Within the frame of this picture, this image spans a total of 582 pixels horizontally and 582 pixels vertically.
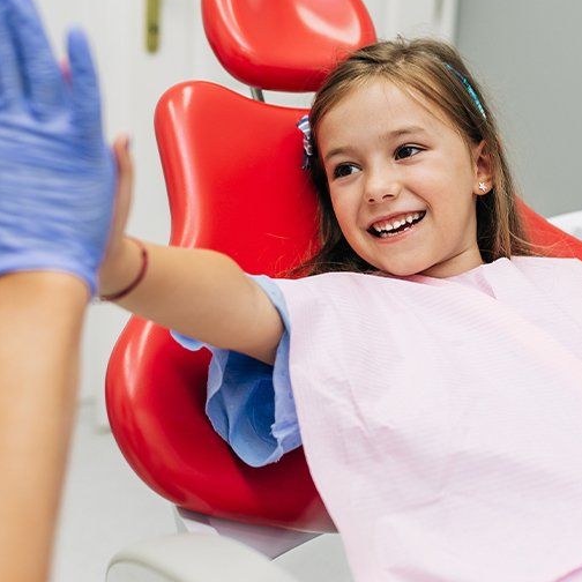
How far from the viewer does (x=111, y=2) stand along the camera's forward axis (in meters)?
2.05

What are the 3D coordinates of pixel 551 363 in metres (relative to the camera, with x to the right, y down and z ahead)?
(0.25, 0.07, 0.88)

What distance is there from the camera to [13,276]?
1.68 feet

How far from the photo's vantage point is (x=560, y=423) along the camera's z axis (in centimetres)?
83

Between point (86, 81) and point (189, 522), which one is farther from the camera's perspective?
point (189, 522)

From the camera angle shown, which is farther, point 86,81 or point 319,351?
point 319,351

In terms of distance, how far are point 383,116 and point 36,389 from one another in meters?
0.61

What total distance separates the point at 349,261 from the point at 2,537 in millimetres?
674

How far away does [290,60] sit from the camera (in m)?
1.16

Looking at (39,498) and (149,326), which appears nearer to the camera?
(39,498)

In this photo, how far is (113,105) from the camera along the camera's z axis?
2.11m

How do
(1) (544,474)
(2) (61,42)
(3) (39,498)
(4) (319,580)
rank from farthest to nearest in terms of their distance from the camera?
(2) (61,42) > (4) (319,580) > (1) (544,474) > (3) (39,498)

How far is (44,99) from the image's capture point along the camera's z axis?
0.53 meters

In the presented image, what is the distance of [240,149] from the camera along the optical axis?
1066 mm

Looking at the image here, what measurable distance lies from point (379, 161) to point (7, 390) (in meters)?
0.60

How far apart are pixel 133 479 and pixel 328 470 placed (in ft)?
4.42

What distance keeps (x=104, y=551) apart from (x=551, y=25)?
160 centimetres

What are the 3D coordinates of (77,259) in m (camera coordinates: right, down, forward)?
(-0.12, -0.02, 0.53)

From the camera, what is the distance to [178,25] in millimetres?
2132

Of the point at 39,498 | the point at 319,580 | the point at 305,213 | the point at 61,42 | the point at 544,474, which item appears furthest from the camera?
the point at 61,42

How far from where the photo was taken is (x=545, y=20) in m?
2.28

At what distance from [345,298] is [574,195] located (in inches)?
61.7

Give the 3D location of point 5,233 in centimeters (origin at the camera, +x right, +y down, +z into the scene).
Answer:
(-16, -3, 52)
